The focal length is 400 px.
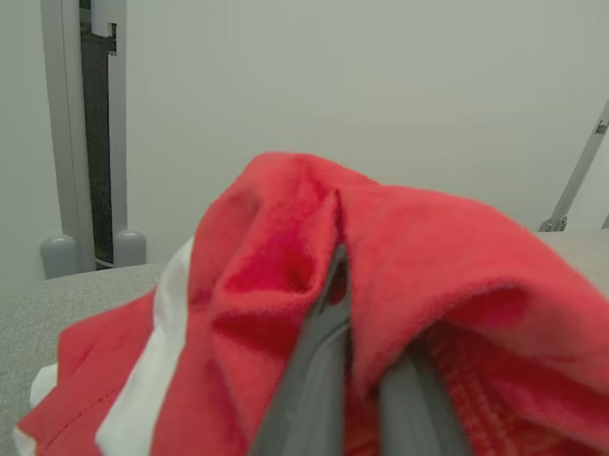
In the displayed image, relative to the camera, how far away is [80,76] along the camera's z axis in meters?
0.479

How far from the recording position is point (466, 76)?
2.310 feet

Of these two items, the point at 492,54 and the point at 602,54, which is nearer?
the point at 492,54

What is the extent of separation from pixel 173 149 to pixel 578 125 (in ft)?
3.214

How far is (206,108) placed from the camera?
0.551 metres

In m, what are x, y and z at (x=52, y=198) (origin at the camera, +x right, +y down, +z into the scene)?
(-0.306, -0.035, 0.529)

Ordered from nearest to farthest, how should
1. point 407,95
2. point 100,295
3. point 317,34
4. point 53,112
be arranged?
point 100,295 < point 53,112 < point 317,34 < point 407,95

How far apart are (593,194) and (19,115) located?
117.7 cm

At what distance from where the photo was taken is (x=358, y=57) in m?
0.599

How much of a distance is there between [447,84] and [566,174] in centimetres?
60.3

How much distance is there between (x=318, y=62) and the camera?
58.0 cm

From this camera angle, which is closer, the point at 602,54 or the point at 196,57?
the point at 196,57

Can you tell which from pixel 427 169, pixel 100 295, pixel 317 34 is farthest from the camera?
pixel 427 169

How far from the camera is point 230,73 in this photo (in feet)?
1.771

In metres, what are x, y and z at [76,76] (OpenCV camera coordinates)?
(-0.252, -0.168, 0.478)

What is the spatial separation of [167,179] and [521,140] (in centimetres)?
75.8

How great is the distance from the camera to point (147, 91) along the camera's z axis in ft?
1.679

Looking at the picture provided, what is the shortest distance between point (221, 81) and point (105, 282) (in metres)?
0.321

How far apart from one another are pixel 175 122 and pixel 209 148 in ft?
0.183

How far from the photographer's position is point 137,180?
56.1 centimetres

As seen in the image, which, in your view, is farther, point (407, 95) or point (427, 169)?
point (427, 169)

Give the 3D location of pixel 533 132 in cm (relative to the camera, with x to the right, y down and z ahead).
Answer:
(53.6, -22.8, 87.4)

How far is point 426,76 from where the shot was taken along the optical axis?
0.667m
